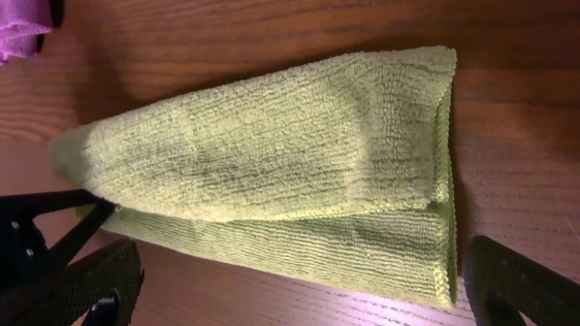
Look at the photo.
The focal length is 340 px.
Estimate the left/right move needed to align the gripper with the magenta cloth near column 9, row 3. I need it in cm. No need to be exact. left: 26 cm
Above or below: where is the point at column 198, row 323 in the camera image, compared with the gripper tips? below
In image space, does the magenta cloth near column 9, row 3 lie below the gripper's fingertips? no
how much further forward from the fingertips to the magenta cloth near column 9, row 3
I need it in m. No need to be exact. 0.25 m
